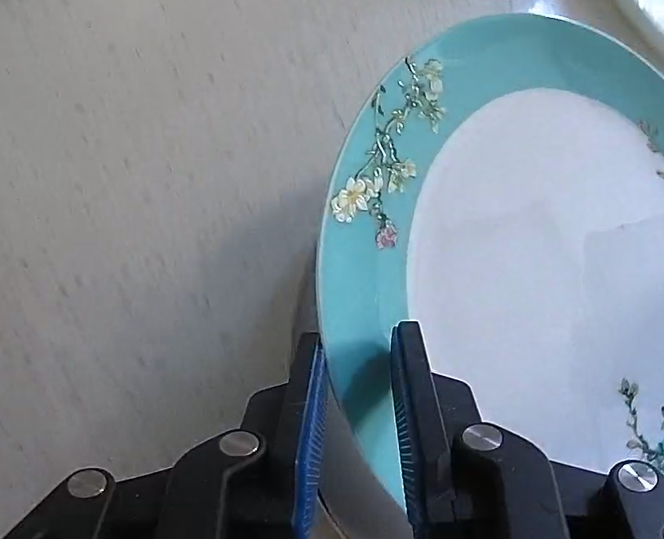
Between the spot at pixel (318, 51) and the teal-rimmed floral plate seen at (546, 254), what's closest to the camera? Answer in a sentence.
Of the spot at pixel (318, 51) and the teal-rimmed floral plate seen at (546, 254), the one in front from the camera's view is the teal-rimmed floral plate seen at (546, 254).

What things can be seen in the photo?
A plate with a floral turquoise rim, a pale speckled surface and the black gripper's two jaws with blue pads are in view.

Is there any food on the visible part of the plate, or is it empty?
It looks empty

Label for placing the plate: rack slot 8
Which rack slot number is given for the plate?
The plate should go in rack slot 8.

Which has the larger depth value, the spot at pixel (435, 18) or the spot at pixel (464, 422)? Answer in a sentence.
Comparing the spot at pixel (464, 422) and the spot at pixel (435, 18), the more distant object is the spot at pixel (435, 18).

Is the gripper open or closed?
The gripper is partly open, with its jaws on either side of the rim.

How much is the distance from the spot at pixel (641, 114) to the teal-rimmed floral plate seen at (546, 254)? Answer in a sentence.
The vector from the spot at pixel (641, 114) to the teal-rimmed floral plate seen at (546, 254) has a length of 0.090 m.

